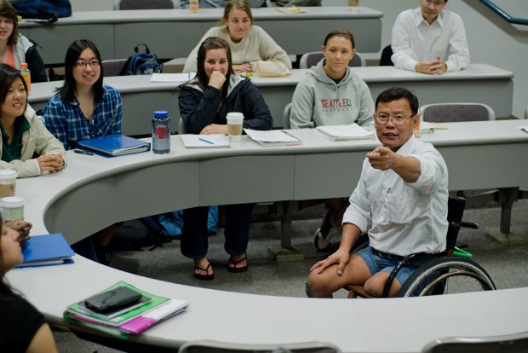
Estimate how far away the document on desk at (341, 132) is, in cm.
436.7
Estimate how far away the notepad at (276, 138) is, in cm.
423.0
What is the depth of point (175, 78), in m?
5.326
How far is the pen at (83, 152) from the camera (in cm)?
393.9
